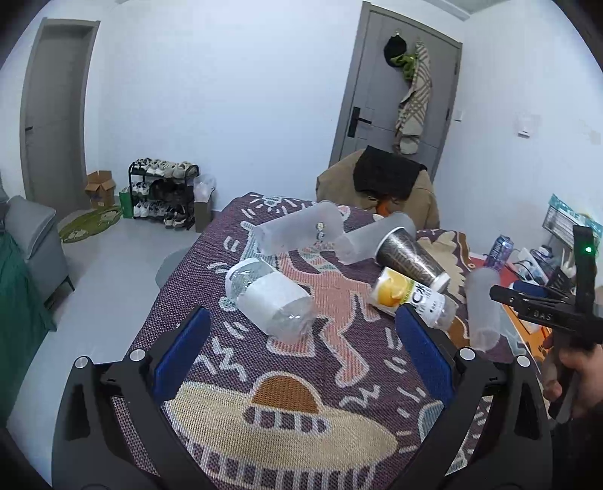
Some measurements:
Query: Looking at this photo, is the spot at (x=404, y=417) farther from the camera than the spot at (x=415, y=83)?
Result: no
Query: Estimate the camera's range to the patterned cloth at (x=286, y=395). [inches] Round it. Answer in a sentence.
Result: Its depth is about 8 inches.
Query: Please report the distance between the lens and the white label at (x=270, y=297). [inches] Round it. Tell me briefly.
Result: Maybe 10 inches.
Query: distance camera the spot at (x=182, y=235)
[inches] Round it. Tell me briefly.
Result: Around 69 inches.
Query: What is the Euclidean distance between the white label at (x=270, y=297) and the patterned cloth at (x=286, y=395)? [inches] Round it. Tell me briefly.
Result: Somewhere around 4 inches.
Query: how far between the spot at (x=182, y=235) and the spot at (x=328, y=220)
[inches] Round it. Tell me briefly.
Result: About 66 inches, straight-line.
